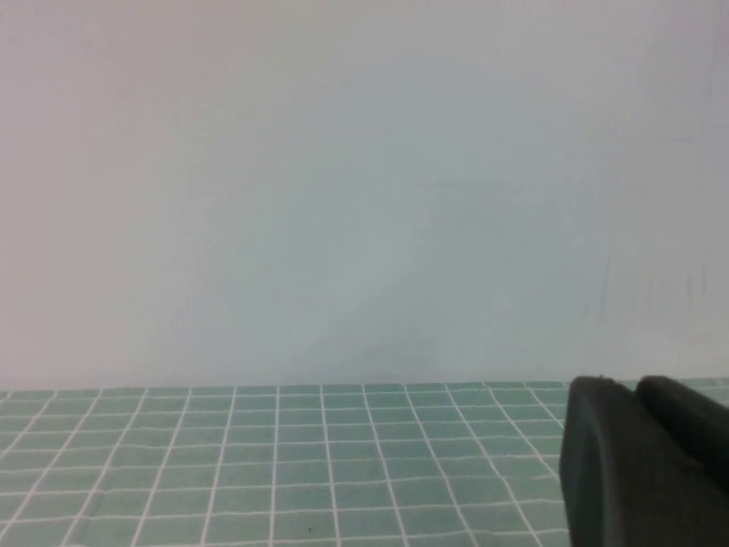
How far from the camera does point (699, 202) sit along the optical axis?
738mm

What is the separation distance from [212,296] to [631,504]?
2.220 ft

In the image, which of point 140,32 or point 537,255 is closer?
point 140,32

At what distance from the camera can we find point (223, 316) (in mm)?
735

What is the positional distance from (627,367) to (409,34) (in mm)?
449

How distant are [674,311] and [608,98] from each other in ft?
0.85

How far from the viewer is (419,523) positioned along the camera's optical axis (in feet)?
1.68

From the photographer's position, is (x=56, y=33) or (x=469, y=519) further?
(x=56, y=33)

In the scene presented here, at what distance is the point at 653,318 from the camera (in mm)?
782

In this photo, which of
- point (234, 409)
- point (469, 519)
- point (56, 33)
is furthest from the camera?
point (234, 409)

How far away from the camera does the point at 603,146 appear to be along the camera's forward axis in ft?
2.31

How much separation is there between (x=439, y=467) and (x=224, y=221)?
1.044ft

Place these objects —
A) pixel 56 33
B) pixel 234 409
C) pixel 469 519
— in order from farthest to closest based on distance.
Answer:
pixel 234 409 > pixel 56 33 > pixel 469 519

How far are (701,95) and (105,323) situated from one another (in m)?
0.65

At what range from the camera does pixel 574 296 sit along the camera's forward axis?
0.76 metres

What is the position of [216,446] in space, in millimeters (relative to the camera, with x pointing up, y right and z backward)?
(-149, -131, -630)

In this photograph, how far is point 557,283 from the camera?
75.6 centimetres

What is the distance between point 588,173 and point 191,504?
0.50 metres

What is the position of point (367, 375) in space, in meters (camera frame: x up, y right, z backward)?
(-0.105, 0.008, -0.774)

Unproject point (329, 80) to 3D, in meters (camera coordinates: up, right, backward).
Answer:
(0.192, -0.029, -0.652)

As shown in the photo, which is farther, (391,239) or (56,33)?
(391,239)

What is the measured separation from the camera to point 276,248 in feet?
2.33

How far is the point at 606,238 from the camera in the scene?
0.74 m
